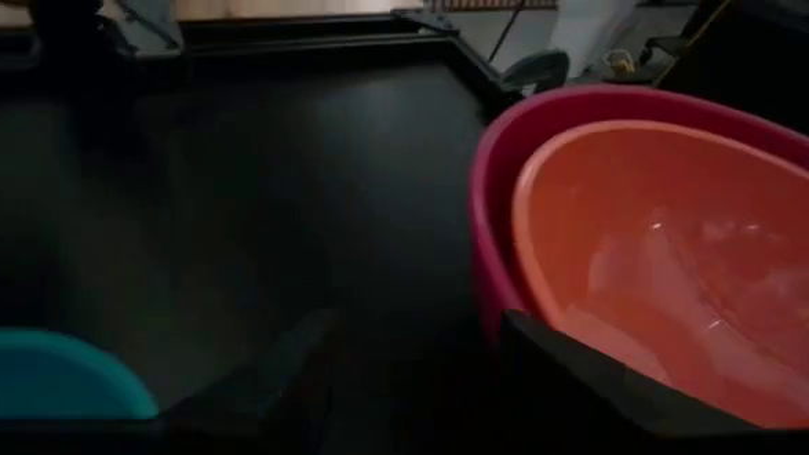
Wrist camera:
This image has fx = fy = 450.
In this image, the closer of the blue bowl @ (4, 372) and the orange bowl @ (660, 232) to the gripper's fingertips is the blue bowl.
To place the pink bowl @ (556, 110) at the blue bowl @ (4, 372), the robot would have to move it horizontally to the left in the image.
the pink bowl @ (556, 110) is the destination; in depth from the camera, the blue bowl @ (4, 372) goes farther
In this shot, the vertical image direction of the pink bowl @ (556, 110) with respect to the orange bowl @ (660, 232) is up.
